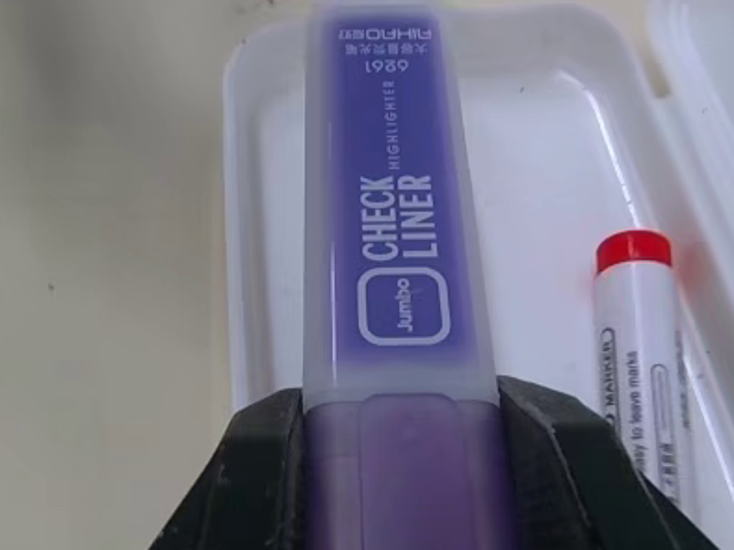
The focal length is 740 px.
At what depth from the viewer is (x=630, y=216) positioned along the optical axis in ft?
0.511

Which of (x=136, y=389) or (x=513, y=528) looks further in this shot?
(x=136, y=389)

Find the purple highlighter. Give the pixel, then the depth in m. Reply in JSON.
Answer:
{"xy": [398, 313], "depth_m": 0.099}

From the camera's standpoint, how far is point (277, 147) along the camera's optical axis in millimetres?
158

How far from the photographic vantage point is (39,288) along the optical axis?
0.141 meters

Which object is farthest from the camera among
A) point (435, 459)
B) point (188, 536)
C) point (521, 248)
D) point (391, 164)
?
point (521, 248)

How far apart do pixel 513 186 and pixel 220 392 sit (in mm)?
75

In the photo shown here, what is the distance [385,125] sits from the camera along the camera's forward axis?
0.118m

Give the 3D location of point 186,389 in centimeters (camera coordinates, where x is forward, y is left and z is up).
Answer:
(13.1, 3.3, -2.1)

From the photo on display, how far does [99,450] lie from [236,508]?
0.220ft

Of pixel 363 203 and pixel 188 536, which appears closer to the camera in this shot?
pixel 188 536

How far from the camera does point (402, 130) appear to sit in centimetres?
11.8

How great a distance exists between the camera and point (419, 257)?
0.341 feet

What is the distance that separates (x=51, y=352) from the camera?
0.134 metres

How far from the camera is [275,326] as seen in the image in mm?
138

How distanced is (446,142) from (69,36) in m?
0.113

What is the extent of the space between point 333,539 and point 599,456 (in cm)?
3.0

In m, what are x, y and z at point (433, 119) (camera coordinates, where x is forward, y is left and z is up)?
(0.120, -0.010, 0.024)
